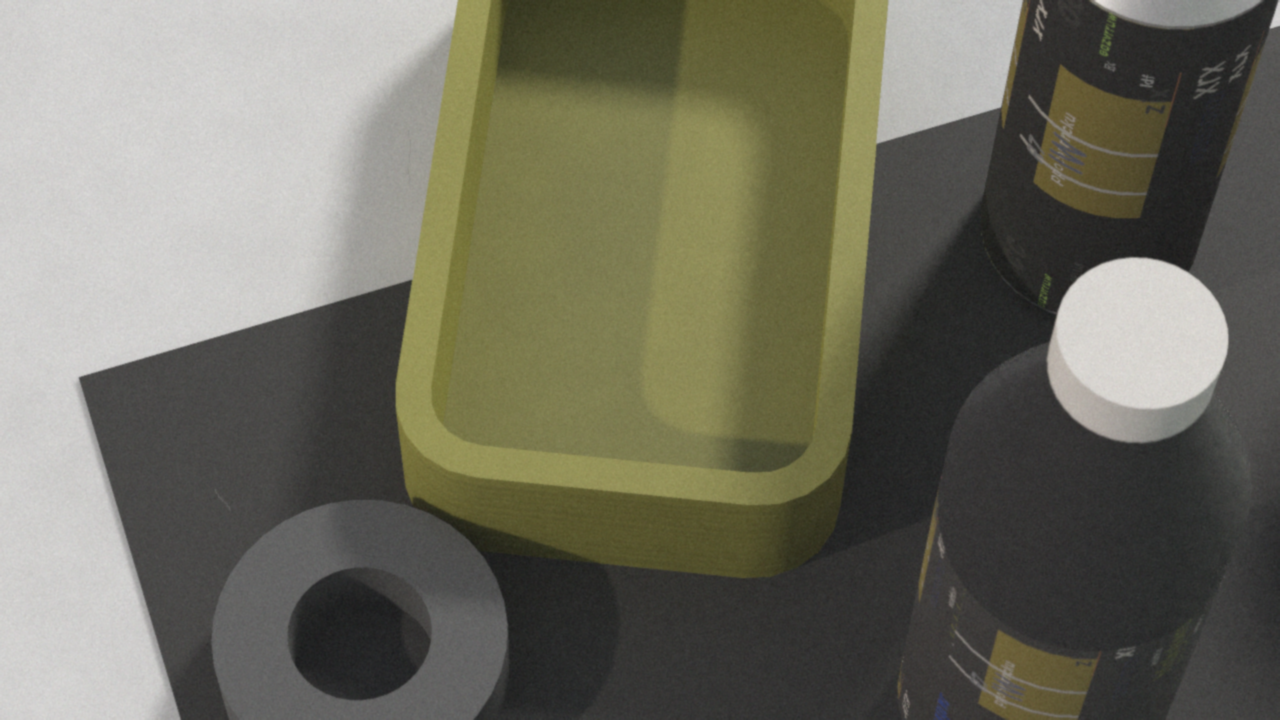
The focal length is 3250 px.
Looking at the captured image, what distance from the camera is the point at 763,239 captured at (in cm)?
78.6

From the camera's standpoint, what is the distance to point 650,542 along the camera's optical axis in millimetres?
736

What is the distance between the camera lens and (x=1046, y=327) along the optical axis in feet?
2.56

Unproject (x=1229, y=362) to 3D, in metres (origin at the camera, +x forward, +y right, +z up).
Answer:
(0.776, 0.140, -0.001)

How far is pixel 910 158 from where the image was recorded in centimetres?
80.1

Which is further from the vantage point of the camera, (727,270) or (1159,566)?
(727,270)

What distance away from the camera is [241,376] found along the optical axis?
30.35 inches

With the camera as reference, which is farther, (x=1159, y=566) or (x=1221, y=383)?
(x=1221, y=383)

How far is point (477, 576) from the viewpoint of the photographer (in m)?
0.73

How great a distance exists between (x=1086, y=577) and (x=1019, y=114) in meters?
0.16

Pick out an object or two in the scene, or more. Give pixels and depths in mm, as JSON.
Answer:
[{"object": "bottle", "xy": [1083, 514], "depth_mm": 591}]

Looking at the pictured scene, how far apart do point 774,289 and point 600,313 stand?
0.139 feet

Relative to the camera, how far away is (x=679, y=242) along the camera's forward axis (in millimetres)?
786

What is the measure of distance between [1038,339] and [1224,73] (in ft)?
0.36

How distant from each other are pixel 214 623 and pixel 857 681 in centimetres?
14.5

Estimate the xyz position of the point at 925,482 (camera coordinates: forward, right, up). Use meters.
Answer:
(0.760, 0.067, -0.029)

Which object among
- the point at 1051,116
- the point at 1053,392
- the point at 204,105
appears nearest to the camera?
the point at 1053,392

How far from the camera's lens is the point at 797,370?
30.31 inches
